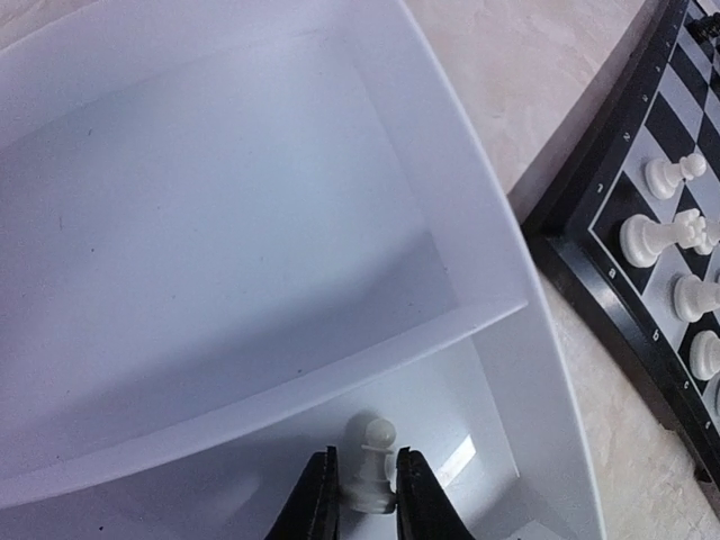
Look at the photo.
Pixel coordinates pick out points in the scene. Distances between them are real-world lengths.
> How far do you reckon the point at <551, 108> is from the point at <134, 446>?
roughly 7.0 inches
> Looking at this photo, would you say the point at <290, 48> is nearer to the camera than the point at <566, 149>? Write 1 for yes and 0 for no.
1
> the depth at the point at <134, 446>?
Looks like 3.3 inches.
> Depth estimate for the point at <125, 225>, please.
Its depth is about 3.7 inches.
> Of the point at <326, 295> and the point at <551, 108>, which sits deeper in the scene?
The point at <551, 108>, I'd say.
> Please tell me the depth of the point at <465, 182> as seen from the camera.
3.5 inches or so.
